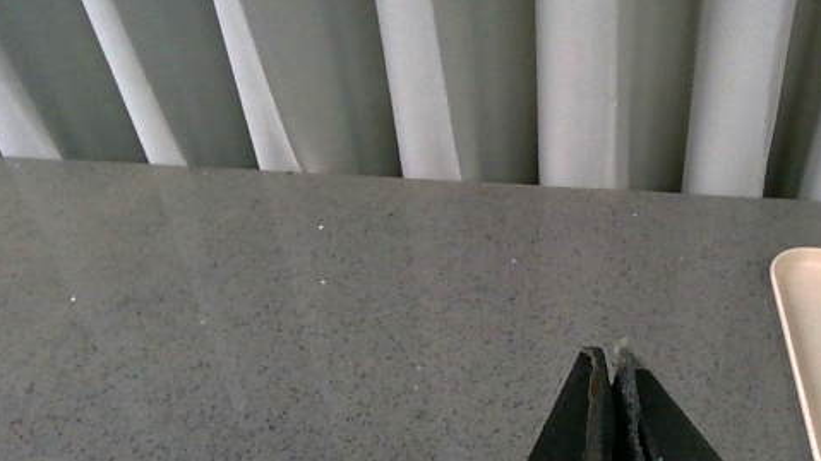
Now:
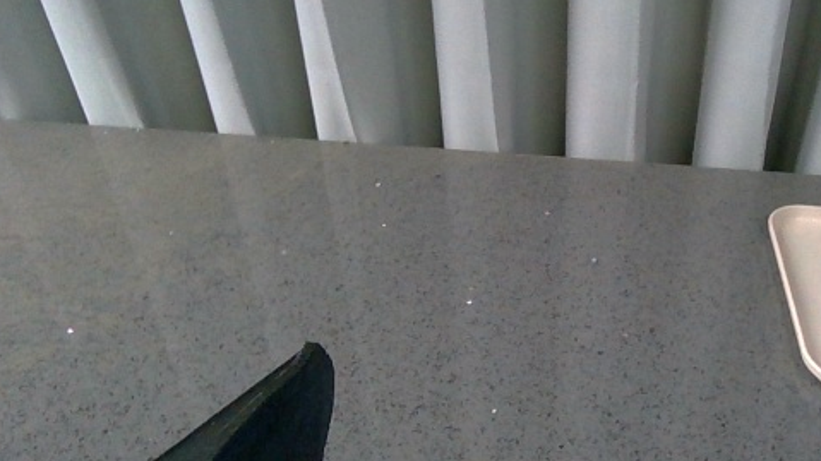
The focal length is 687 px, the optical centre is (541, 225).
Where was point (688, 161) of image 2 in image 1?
[677, 187]
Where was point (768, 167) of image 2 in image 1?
[769, 192]
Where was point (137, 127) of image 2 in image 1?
[54, 159]
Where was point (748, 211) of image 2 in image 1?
[746, 252]
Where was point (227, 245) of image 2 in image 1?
[137, 314]
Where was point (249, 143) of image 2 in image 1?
[178, 176]
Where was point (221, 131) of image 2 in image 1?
[151, 161]
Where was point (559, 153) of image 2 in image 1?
[531, 180]
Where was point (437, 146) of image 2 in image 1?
[394, 174]
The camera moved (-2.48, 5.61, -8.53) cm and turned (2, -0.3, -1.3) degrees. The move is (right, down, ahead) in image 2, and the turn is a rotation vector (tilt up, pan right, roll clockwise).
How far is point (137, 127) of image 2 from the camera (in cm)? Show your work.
In image 1: (54, 159)
Lens distortion: small
Without the rotation = (54, 159) rotated by (-2, 0.3, 1.3) degrees = (62, 172)
Disparity in x = 62 - 137 = -75 px
Pixels from centre = 62 - 541 = -479 px
Depth = (focal length · move right - pixels from centre · move ahead) / disparity = (687 · (-2.48) - (-479) · (-8.53)) / (-75) = (-1703.76 - 4085.87) / (-75) = -5789.63 / (-75) = 77.2 cm
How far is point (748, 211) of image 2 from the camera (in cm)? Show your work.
In image 1: (746, 252)
Lens distortion: small
Without the rotation = (746, 252) rotated by (-2, 0.3, 1.3) degrees = (749, 281)
Disparity in y = 281 - 211 = 70 px
Pixels from centre = 281 - 225 = 56 px
Depth = (focal length · move down - pixels from centre · move ahead) / disparity = (687 · 5.61 - 56 · (-8.53)) / 70 = (3854.07 - (-477.68)) / 70 = 4331.75 / 70 = 61.9 cm
